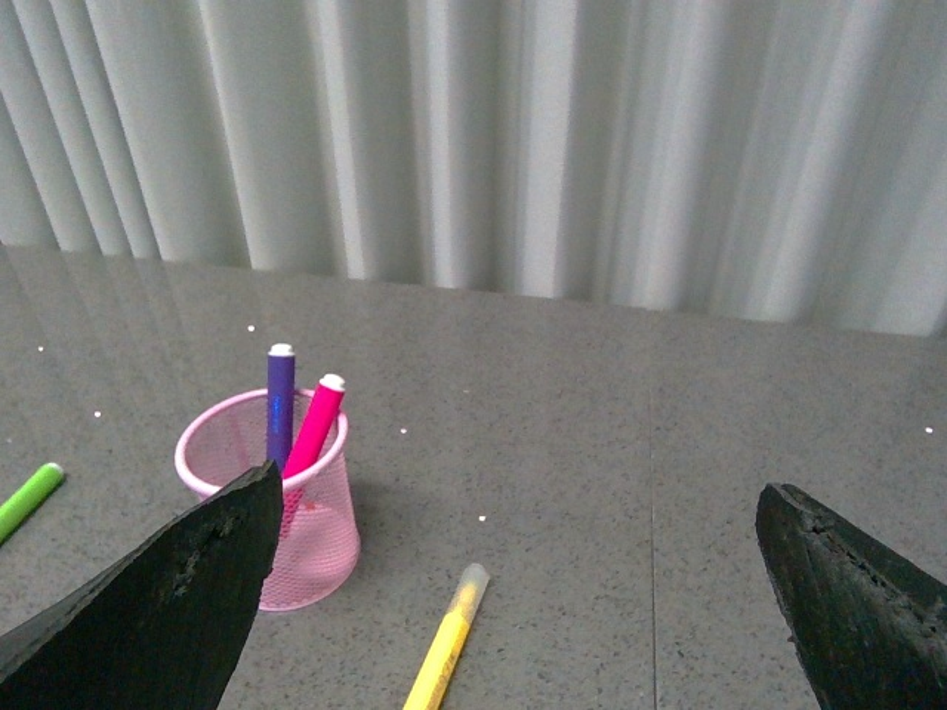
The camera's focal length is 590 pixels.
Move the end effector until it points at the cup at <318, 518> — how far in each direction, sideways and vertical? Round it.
9 cm left; 16 cm down

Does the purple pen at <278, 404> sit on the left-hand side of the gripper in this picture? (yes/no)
yes

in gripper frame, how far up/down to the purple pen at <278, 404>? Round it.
12 cm down

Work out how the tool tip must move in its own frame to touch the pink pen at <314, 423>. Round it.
9 cm left; 12 cm down; 18 cm forward

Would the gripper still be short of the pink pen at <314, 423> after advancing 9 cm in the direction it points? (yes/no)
yes

